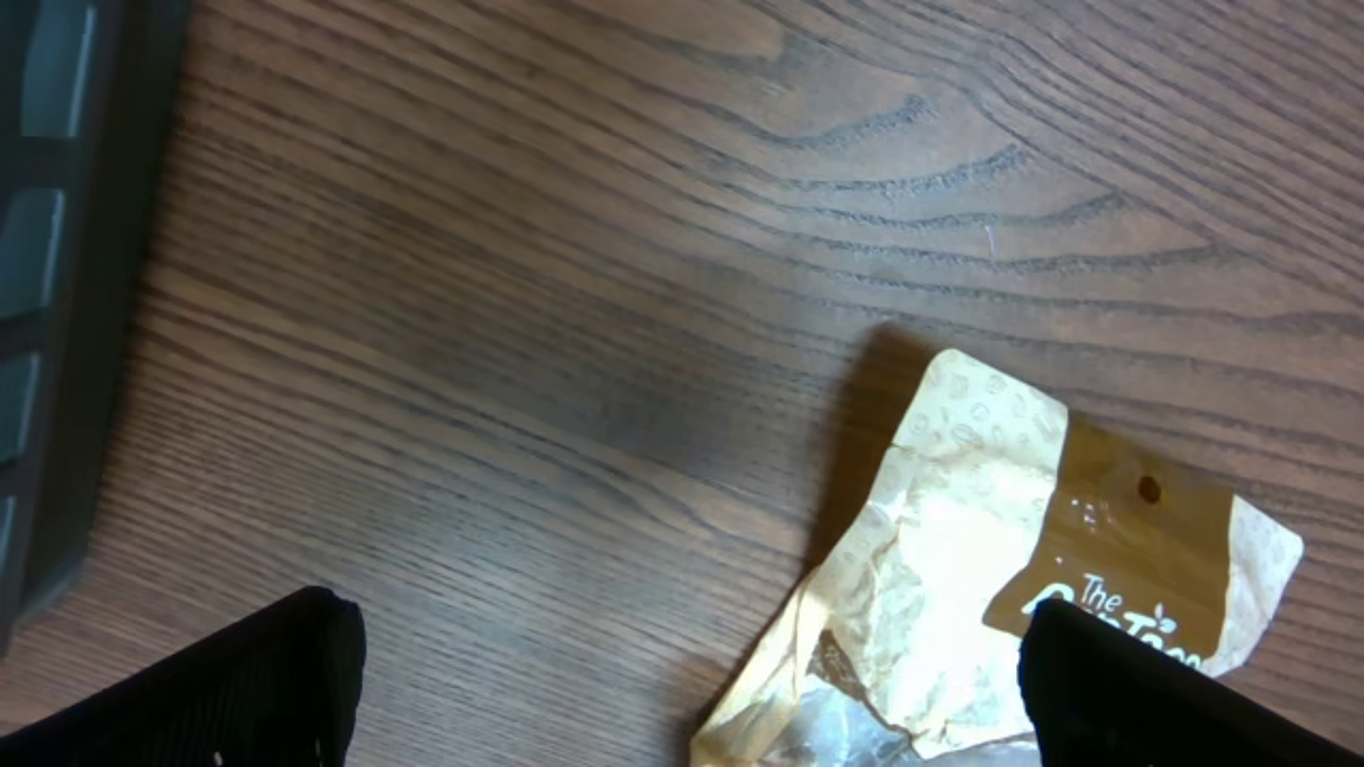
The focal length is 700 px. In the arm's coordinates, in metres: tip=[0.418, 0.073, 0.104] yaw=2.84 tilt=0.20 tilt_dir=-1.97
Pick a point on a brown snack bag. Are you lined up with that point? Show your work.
Brown snack bag: at (1026, 512)
Going straight down, the gripper lands at: (674, 404)
Gap right in the image: about 0.087 m
Gap up in the image: about -0.017 m
Image right, in the arm's axes = (cos(yaw), sin(yaw)) = (cos(2.84), sin(2.84)) = (-0.955, 0.297)
Image up, in the arm's axes = (-sin(yaw), cos(yaw)) = (-0.297, -0.955)
Move = gap right * image right + gap up * image up = 0.087 * (-0.955, 0.297) + (-0.017) * (-0.297, -0.955) = (-0.078, 0.042) m
Goal = tip + move = (0.418, 0.073) + (-0.078, 0.042) = (0.340, 0.115) m
Length of the move = sqrt((-0.078)^2 + 0.042^2) = 0.089 m
Lined up (within 0.02 m)? 0.089 >= 0.02, so no
